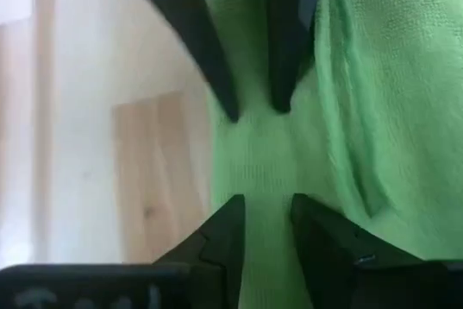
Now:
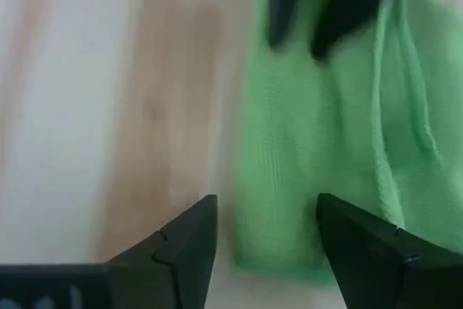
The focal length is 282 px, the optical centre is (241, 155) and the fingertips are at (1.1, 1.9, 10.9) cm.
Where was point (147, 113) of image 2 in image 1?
[143, 211]
